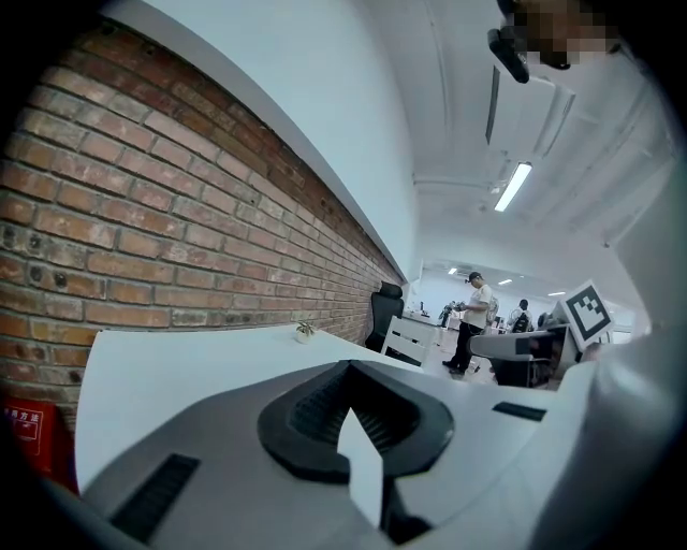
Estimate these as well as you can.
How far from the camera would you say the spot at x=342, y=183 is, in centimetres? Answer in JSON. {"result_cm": 65.3}
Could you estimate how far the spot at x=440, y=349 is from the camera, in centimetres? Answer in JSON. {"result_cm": 344.4}
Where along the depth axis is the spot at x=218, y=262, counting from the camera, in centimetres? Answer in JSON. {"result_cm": 41.1}
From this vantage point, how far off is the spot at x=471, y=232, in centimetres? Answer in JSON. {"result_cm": 287.5}
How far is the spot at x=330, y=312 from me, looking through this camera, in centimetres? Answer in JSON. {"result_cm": 102.6}
